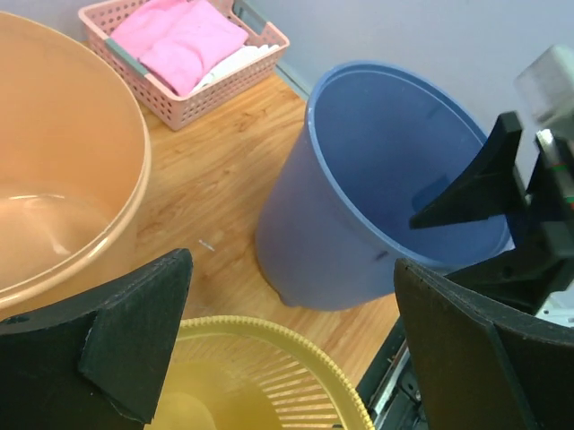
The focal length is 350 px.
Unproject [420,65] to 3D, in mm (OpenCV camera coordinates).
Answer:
(235, -281, 640)

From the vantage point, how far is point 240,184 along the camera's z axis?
22.72 inches

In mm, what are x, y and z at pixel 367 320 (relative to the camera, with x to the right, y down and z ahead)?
(117, 160, 549)

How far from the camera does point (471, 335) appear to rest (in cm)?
8.3

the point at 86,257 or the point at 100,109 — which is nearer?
the point at 86,257

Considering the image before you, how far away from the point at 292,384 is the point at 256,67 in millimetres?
563

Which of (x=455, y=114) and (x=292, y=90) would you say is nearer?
(x=455, y=114)

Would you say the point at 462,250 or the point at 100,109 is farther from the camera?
the point at 462,250

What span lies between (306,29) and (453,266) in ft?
2.120

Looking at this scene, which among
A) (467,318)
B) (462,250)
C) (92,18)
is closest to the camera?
(467,318)

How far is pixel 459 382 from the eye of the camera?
0.089 metres

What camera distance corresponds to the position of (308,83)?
806 millimetres

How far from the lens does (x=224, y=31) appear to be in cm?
63.3

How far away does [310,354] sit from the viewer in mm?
186

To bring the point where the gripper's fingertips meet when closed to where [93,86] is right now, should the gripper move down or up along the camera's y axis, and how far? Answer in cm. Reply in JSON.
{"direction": "up", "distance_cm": 13.3}

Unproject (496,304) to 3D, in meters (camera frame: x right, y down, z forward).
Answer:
(0.055, 0.023, 0.094)

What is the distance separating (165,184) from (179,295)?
1.389 feet

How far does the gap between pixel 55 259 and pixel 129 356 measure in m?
0.409

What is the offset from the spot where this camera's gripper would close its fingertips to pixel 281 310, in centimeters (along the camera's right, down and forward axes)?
(-1.6, 11.4, 35.5)

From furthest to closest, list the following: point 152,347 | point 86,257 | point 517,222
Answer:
point 517,222, point 86,257, point 152,347

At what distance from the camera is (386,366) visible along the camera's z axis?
54.1 centimetres

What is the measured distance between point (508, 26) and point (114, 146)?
584mm

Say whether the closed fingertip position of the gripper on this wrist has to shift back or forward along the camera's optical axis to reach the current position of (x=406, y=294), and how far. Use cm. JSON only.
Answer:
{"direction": "back", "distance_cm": 1.9}

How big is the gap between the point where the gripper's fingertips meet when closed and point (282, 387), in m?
0.131

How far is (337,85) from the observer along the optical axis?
368mm

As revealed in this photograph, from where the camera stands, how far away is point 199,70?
55.7 centimetres

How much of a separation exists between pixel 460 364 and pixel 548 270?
15.2 centimetres
